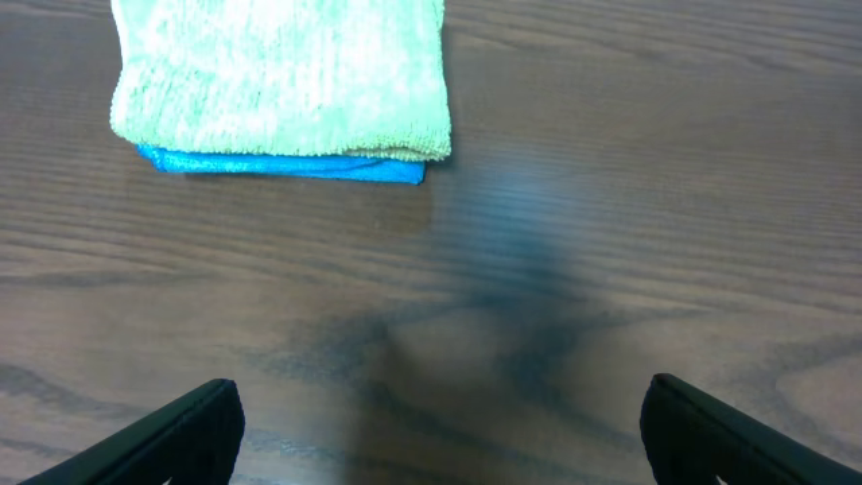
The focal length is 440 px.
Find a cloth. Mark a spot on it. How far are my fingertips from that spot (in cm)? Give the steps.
Where the fingertips would meet: at (429, 398), depth: about 9.5 cm
Cloth: at (303, 78), depth: about 22.5 cm
Ahead = object depth - fingertip depth = 22.5 - 9.5 = 13.0 cm
Right of the fingertips: about -6.6 cm
Down from the fingertips: about -11.9 cm
Straight-line distance = sqrt(ahead^2 + right^2 + down^2) = sqrt(13.0^2 + (-6.6)^2 + (-11.9)^2) = 18.8 cm
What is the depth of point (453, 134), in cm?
26.5
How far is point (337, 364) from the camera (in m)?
0.203
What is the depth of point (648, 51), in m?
0.302
